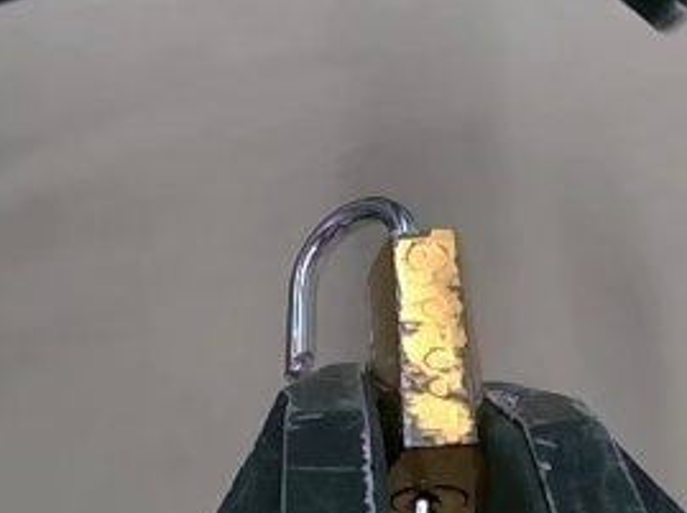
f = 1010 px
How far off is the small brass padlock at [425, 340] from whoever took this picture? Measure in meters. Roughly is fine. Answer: 0.10
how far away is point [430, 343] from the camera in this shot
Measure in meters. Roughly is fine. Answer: 0.10
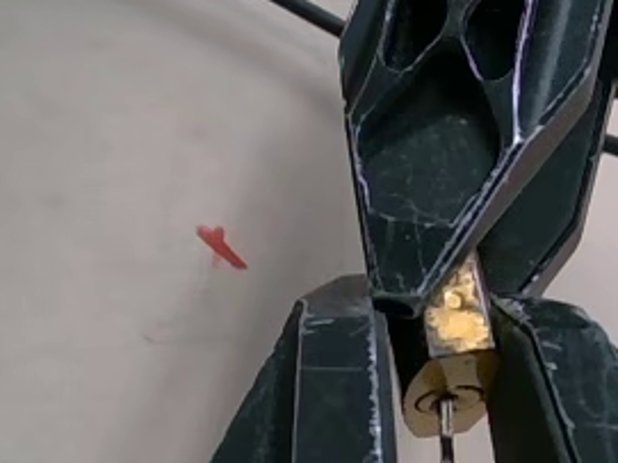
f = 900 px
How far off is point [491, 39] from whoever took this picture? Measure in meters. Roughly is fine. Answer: 0.10
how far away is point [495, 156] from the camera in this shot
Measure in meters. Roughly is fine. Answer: 0.09
